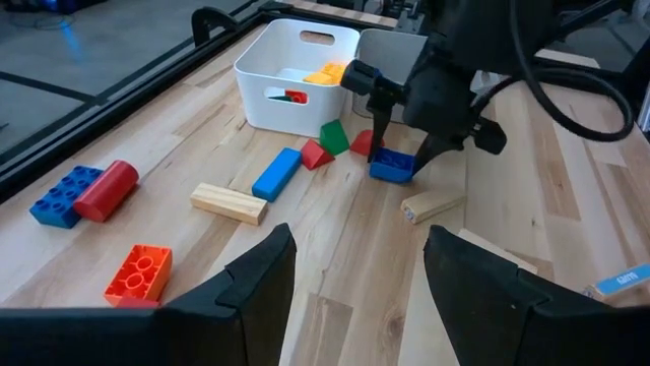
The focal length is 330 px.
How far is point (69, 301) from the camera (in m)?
0.26
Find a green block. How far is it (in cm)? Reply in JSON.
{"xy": [335, 142], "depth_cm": 41.9}
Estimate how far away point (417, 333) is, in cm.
26.8
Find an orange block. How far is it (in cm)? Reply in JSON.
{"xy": [140, 279], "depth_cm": 26.2}
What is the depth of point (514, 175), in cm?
42.2
